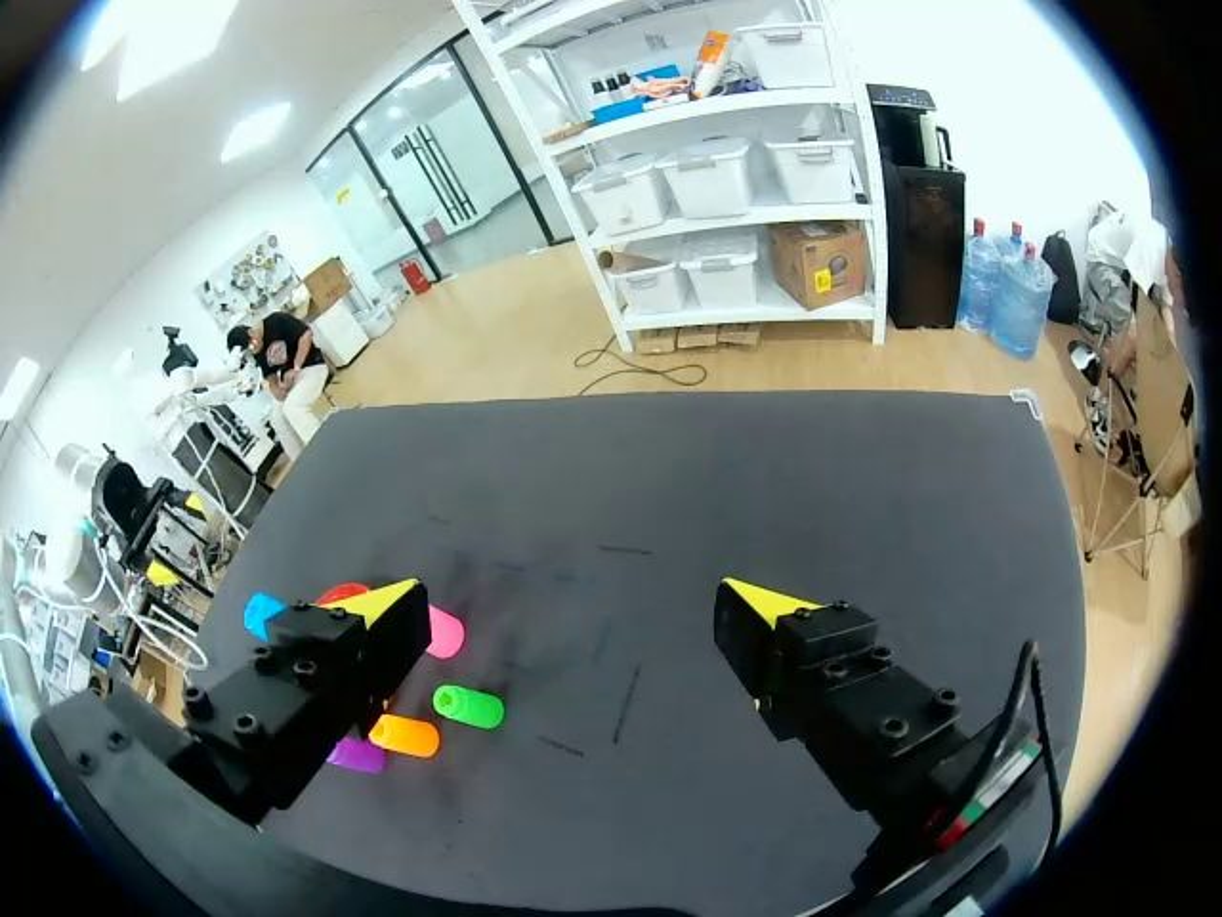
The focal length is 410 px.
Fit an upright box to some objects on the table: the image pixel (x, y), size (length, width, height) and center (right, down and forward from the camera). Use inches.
- green plastic cup: [472, 707], [1.1, 1.0, 2.2], [-3.8, 7.2, 9.5] in

